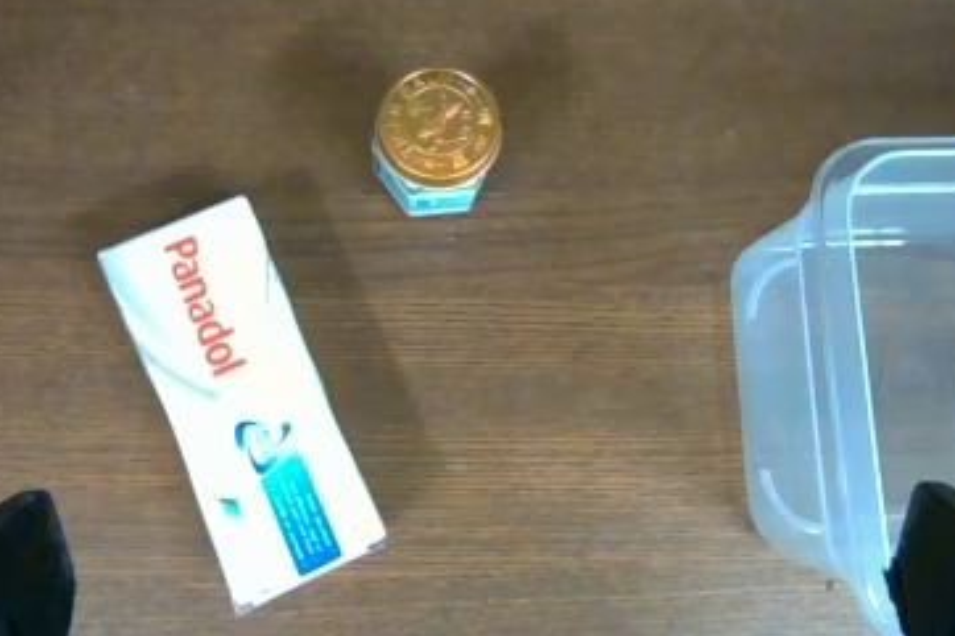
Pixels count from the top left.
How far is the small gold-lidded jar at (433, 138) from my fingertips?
Roughly 188 millimeters.
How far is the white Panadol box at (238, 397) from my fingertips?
Roughly 187 millimeters.
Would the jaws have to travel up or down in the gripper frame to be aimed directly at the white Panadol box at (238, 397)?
Down.
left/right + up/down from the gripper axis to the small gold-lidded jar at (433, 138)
18 millimeters left, then 21 millimeters down.
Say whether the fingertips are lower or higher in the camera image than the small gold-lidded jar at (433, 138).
Lower.
